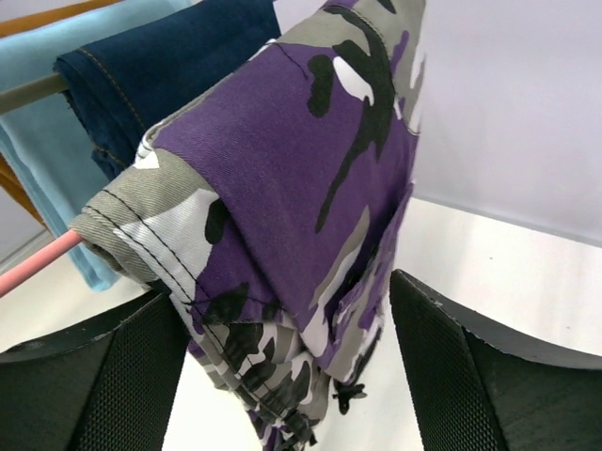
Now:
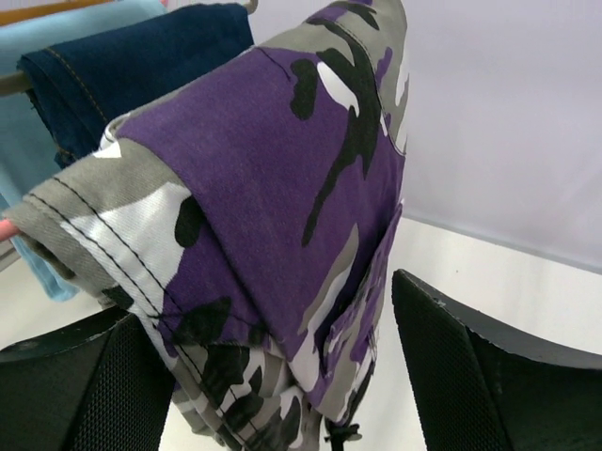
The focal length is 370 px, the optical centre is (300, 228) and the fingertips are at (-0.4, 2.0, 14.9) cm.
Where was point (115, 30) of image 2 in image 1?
[142, 26]
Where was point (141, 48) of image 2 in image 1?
[168, 42]
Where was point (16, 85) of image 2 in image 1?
[53, 87]
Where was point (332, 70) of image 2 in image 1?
[347, 64]
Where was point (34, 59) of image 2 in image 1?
[68, 60]
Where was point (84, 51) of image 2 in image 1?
[114, 48]
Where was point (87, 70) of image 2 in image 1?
[118, 68]
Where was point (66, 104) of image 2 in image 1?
[99, 103]
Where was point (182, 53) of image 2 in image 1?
[209, 44]
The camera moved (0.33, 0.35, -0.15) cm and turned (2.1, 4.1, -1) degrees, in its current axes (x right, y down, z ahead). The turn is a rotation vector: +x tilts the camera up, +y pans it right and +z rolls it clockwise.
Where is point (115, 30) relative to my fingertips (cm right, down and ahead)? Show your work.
In image 1: (142, 26)
Lens distortion: small
Without the rotation = (142, 26) rotated by (-2.1, -4.1, 1) degrees = (117, 34)
Disparity in y = 34 - 30 = 4 px, too small to triangulate
Depth by eye ≈ 29.1 cm
Right of the camera ≈ -14.8 cm
Down from the camera ≈ -15.9 cm
From the fingertips = (right, down, depth) - fingertips = (-14.8, -15.9, 29.1) - (-0.4, 2.0, 14.9) = (-14.4, -17.9, 14.2) cm
Is that point where the fingertips would close? no
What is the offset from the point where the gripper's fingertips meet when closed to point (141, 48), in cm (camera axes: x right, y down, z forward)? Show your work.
In image 1: (168, 42)
Lens distortion: small
Without the rotation = (168, 42) rotated by (-2.1, -4.1, 1) degrees = (143, 51)
Disparity in y = 51 - 48 = 3 px, too small to triangulate
Depth by eye ≈ 29.4 cm
Right of the camera ≈ -12.8 cm
Down from the camera ≈ -14.6 cm
From the fingertips = (right, down, depth) - fingertips = (-12.8, -14.6, 29.4) - (-0.4, 2.0, 14.9) = (-12.4, -16.6, 14.5) cm
Is that point where the fingertips would close? no
